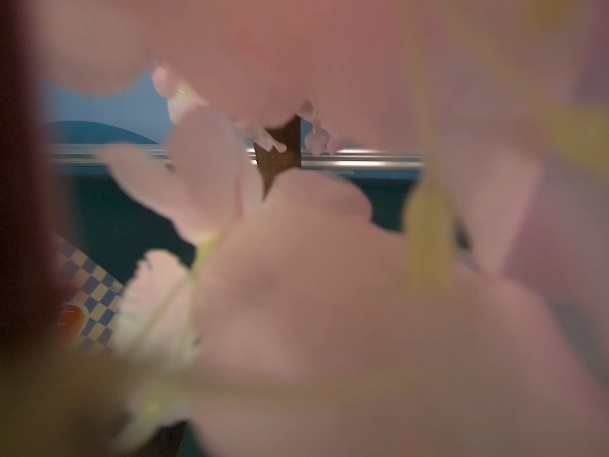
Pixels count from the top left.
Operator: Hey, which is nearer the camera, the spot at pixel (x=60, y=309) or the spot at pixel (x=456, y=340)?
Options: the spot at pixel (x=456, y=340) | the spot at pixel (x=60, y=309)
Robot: the spot at pixel (x=60, y=309)
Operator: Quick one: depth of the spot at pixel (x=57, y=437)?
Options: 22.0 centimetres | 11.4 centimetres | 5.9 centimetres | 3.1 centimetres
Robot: 5.9 centimetres
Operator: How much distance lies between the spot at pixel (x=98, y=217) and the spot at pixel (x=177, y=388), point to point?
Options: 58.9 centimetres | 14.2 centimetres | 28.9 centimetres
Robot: 58.9 centimetres
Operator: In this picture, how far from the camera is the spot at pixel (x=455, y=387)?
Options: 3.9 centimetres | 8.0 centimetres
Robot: 8.0 centimetres
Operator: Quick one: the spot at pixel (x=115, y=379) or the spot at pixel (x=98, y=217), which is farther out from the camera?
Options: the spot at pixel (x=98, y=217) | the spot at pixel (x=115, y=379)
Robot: the spot at pixel (x=98, y=217)
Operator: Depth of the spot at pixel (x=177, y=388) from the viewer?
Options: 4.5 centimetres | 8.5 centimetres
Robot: 8.5 centimetres
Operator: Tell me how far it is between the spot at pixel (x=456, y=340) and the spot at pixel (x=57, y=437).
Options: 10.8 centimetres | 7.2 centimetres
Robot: 10.8 centimetres
